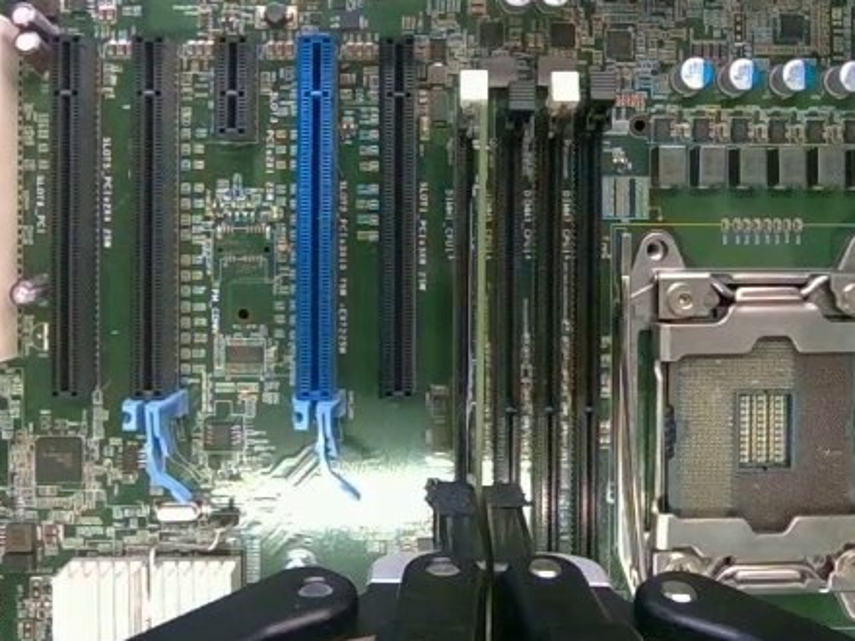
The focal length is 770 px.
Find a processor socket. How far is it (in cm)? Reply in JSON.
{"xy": [776, 457], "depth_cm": 20.1}
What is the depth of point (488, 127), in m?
0.20
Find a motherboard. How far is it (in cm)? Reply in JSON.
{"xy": [327, 202], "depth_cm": 19.7}
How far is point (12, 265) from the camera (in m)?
0.19
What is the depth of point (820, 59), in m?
0.20
